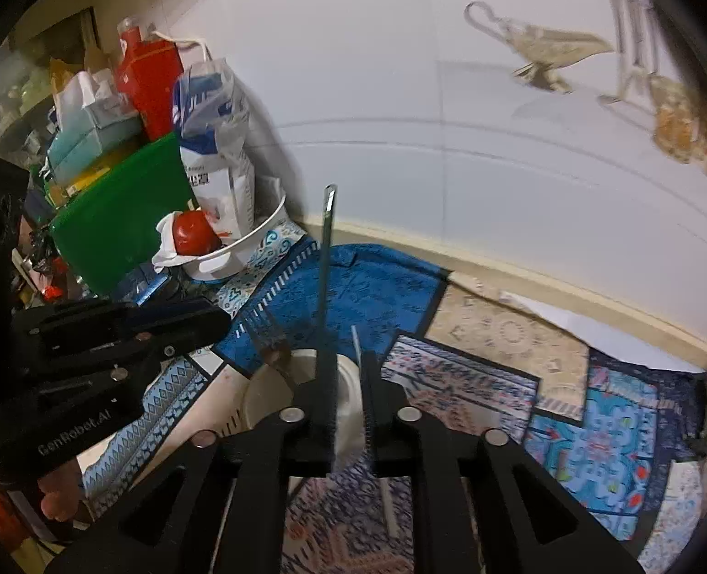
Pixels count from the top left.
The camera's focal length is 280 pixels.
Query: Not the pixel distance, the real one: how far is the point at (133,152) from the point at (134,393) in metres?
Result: I'd say 0.500 metres.
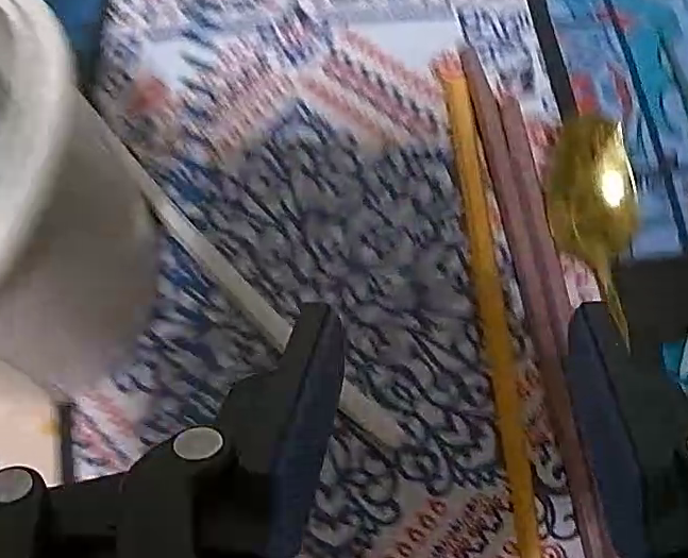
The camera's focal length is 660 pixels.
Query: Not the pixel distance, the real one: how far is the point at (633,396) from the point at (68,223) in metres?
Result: I'd say 0.114 metres.
